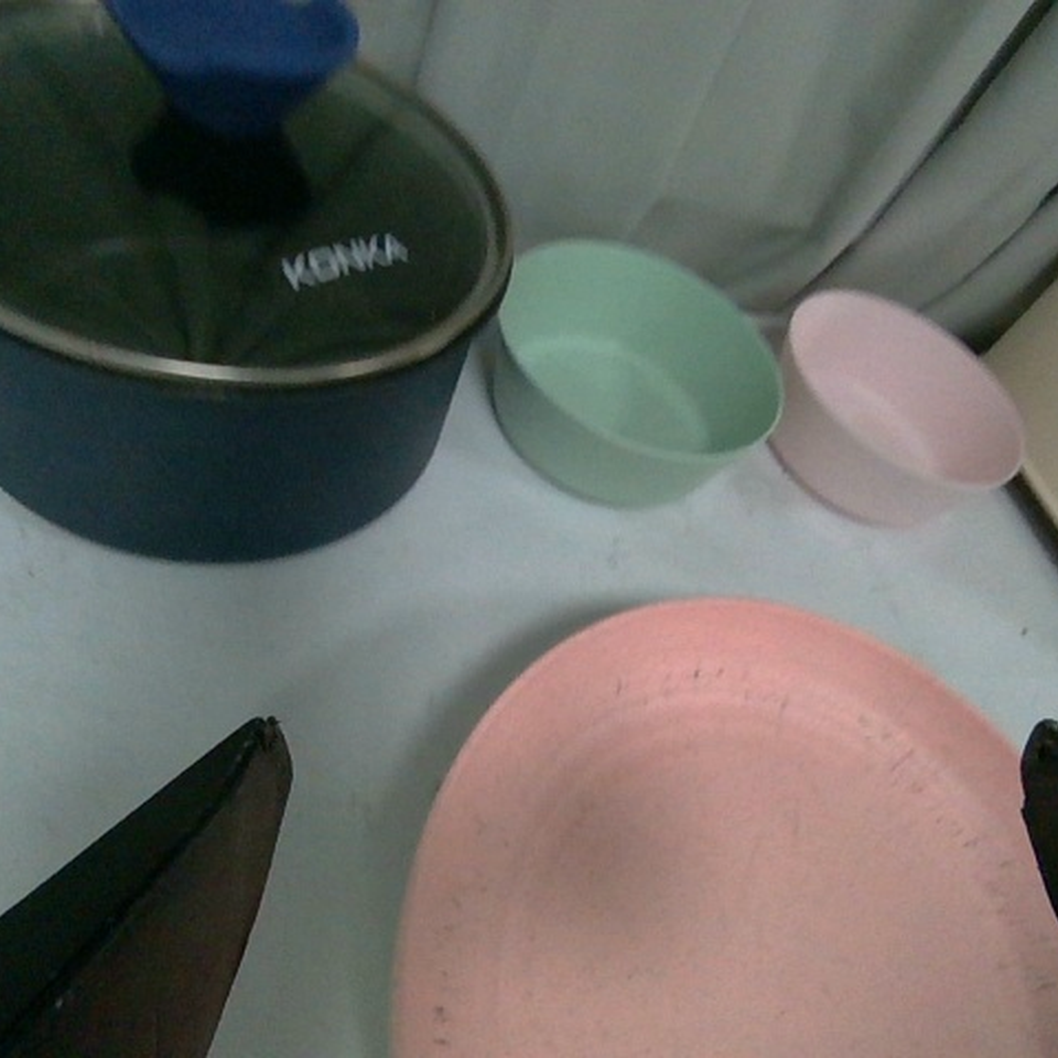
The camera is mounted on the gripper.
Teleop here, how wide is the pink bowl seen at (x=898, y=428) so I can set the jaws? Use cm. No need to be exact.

Looks like 11 centimetres.

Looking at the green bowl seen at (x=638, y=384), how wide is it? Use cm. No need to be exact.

Close to 12 centimetres.

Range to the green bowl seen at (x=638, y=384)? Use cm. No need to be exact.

Roughly 40 centimetres from the viewpoint.

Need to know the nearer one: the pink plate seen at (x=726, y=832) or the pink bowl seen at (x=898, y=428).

The pink plate, by the look of it.

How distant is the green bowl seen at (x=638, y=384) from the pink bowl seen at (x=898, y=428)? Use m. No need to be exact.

0.15 metres

